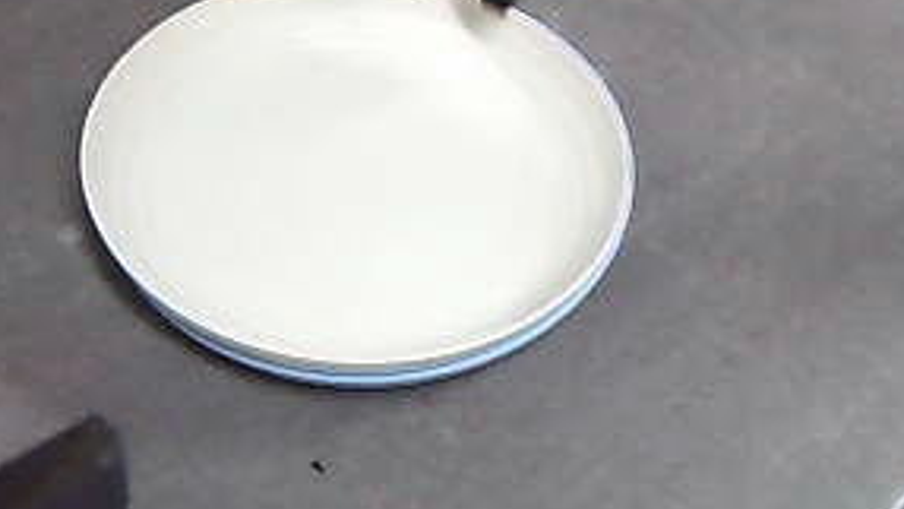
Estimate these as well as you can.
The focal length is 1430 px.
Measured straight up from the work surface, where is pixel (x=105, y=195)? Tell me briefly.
Its height is 0.8 inches.
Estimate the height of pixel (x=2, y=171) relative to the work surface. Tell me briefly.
It's 0.0 inches up.
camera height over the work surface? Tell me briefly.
The camera is at 18.3 inches.
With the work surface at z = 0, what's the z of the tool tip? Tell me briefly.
I'd estimate 14.0 inches.
